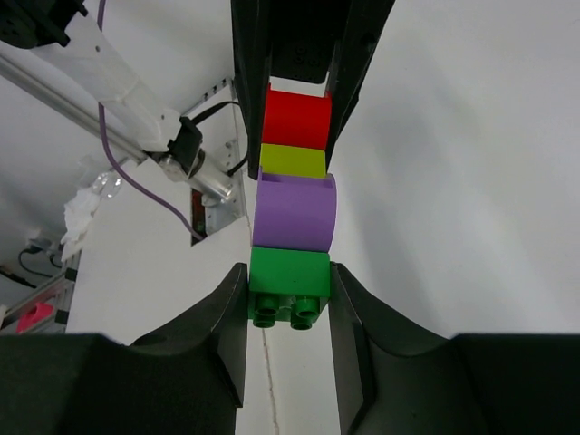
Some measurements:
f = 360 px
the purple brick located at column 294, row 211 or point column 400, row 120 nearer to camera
purple brick located at column 294, row 211
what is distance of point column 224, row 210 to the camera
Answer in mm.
643
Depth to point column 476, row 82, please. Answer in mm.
477
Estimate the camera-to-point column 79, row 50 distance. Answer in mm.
389
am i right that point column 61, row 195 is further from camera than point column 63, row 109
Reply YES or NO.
YES
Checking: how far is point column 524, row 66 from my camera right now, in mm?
448
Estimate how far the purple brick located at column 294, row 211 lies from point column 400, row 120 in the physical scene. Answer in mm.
436
